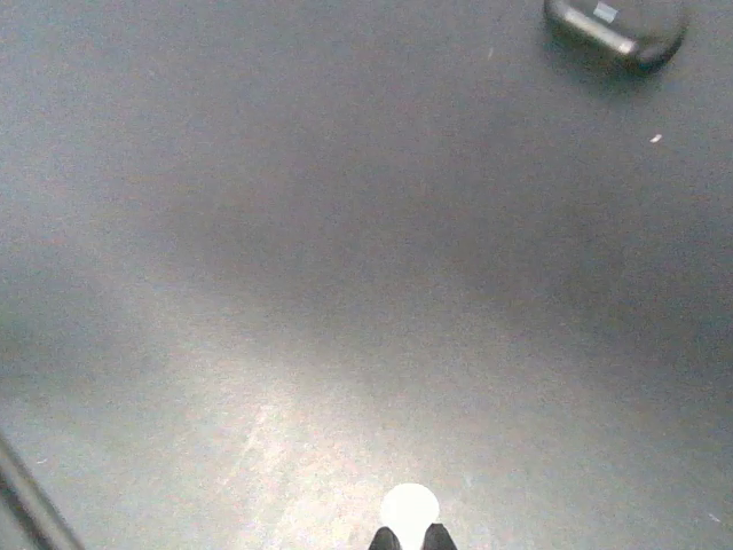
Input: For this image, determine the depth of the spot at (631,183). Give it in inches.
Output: That's 8.5 inches.
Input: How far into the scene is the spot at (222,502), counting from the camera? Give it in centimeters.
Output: Looks like 25.0 centimeters.
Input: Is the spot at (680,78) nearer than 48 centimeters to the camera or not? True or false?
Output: true
